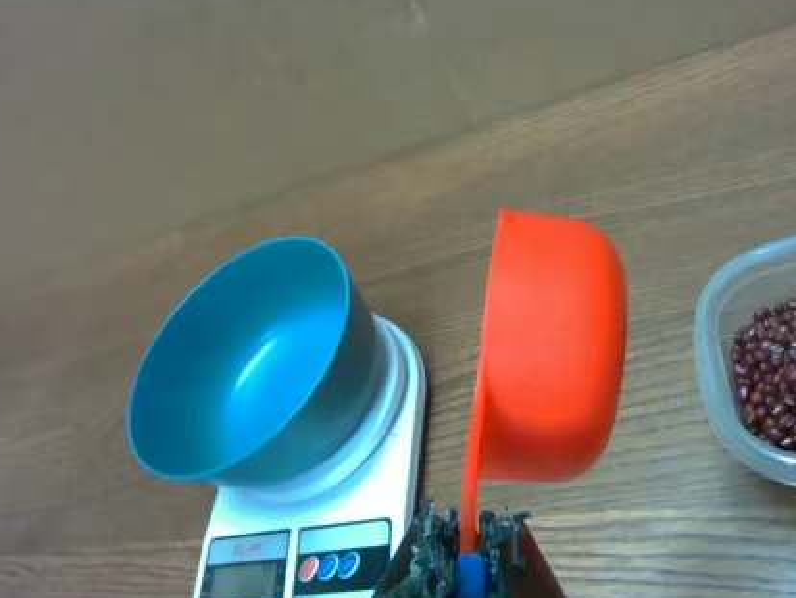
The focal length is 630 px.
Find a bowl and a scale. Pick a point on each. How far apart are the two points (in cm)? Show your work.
Bowl: at (254, 383), depth ≈ 44.5 cm
Scale: at (306, 533), depth ≈ 37.9 cm
Gap in the image plane ≈ 10.2 cm
Depth gap = 44.5 - 37.9 = 6.6 cm
Distance = √(gap in the image plane² + depth gap²) = √(10.2² + 6.6²) = 12.1 cm
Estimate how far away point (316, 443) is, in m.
0.35
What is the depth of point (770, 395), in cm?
28.1
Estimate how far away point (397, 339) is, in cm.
43.1
